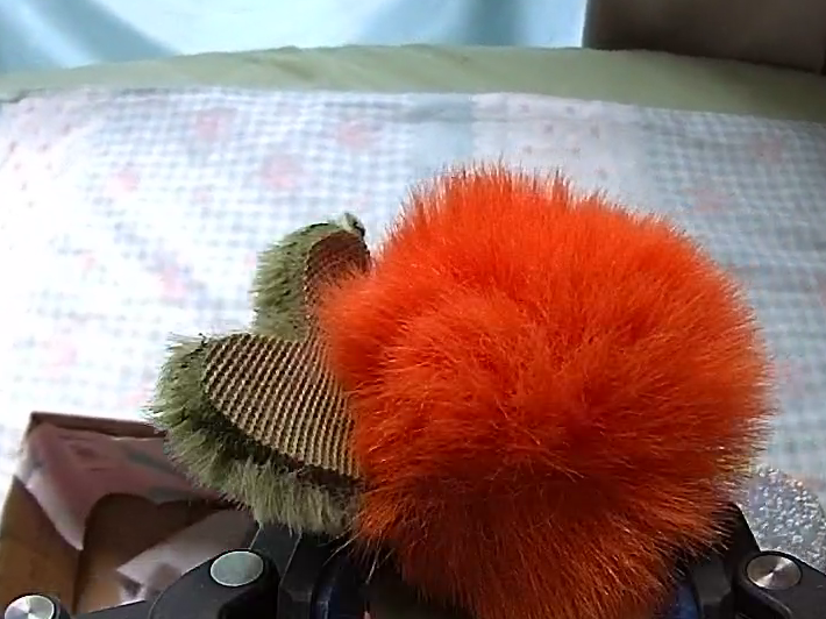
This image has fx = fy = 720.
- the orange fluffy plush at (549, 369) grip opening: 5.6 centimetres
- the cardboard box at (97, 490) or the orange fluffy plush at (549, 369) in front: The orange fluffy plush
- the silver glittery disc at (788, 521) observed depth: 45.4 centimetres
